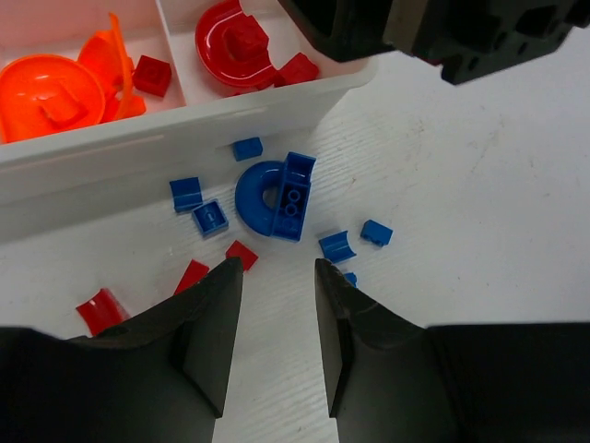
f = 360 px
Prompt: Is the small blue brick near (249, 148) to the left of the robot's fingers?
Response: yes

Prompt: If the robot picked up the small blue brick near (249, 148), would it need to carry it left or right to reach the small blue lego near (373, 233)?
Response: right

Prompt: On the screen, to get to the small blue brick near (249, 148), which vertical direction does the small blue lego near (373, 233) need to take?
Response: up

